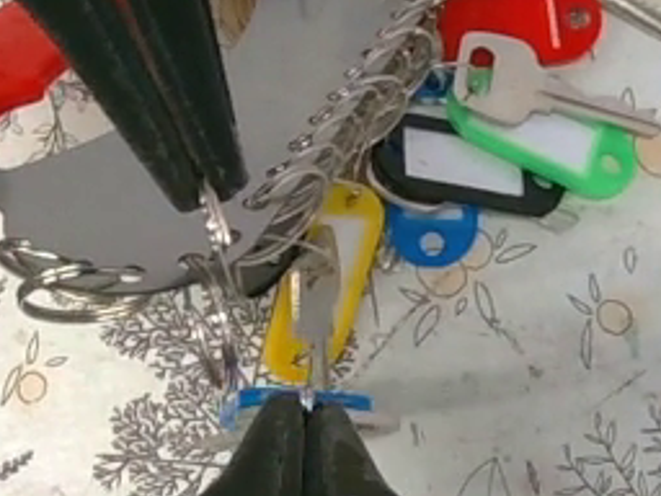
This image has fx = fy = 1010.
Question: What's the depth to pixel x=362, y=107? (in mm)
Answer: 203 mm

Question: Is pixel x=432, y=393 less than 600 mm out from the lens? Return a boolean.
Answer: true

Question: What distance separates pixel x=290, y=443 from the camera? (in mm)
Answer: 122 mm

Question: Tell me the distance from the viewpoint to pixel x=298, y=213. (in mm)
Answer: 178 mm

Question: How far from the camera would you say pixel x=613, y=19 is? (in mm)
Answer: 258 mm

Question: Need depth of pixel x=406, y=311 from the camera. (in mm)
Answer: 240 mm

